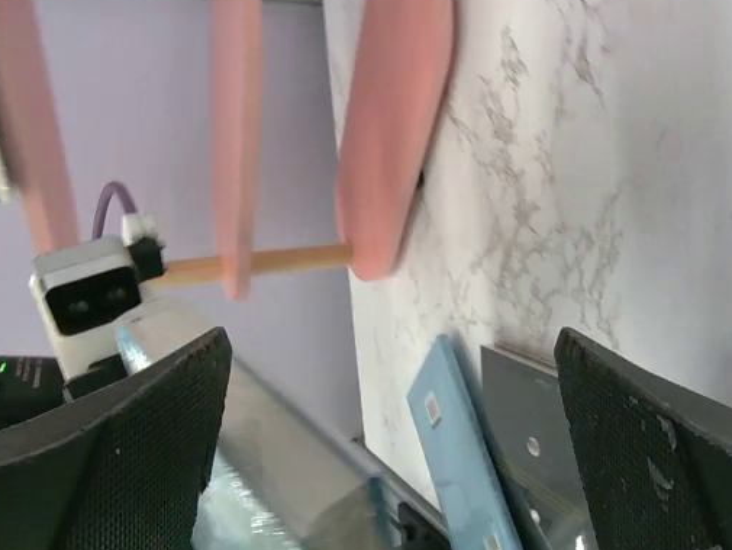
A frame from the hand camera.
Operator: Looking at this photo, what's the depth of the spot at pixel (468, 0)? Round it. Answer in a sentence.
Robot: From the viewpoint of this photo, the spot at pixel (468, 0) is 48 centimeters away.
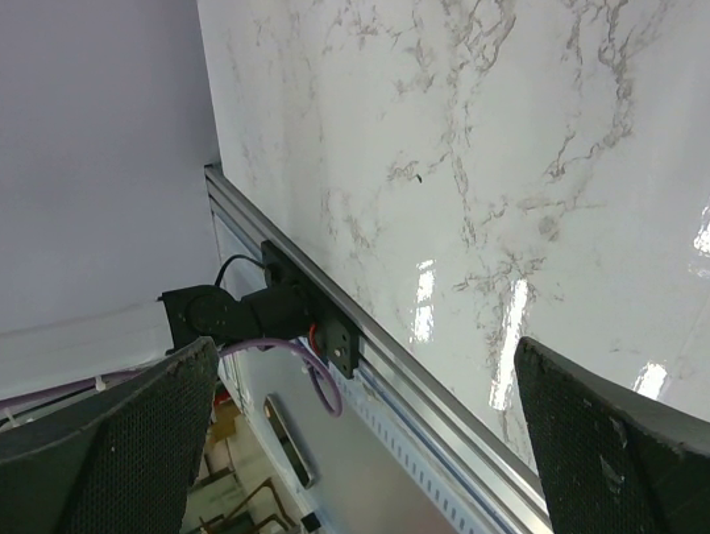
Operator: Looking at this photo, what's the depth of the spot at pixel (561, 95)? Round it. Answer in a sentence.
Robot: From the viewpoint of this photo, the spot at pixel (561, 95) is 23 centimeters away.
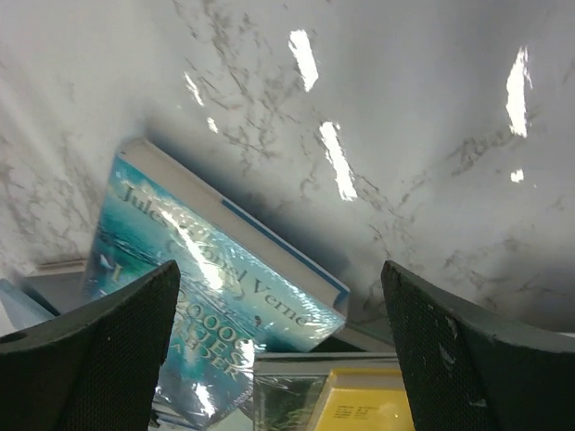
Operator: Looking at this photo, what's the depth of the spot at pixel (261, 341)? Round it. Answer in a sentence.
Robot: From the viewpoint of this photo, the spot at pixel (261, 341) is 22 centimeters away.
